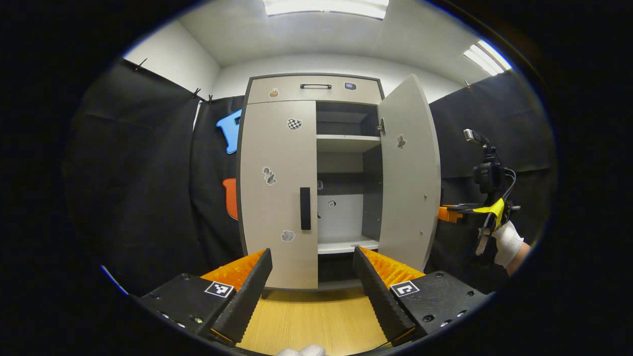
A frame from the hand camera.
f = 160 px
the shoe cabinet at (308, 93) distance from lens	50.4 cm
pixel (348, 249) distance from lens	52.3 cm
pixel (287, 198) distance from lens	48.5 cm
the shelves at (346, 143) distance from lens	59.2 cm
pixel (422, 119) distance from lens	29.5 cm
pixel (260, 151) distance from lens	47.8 cm
